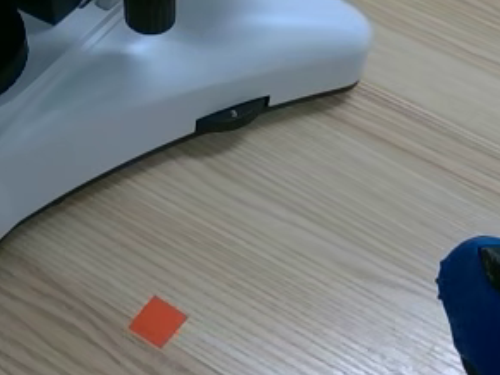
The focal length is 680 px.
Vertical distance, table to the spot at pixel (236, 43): 5.3 cm
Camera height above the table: 28.1 cm
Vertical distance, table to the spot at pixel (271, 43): 5.0 cm
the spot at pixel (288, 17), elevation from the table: 5.2 cm
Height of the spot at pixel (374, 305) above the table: 0.0 cm
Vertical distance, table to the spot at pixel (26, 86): 7.2 cm
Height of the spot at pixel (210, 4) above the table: 6.0 cm
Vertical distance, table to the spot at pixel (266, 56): 4.7 cm
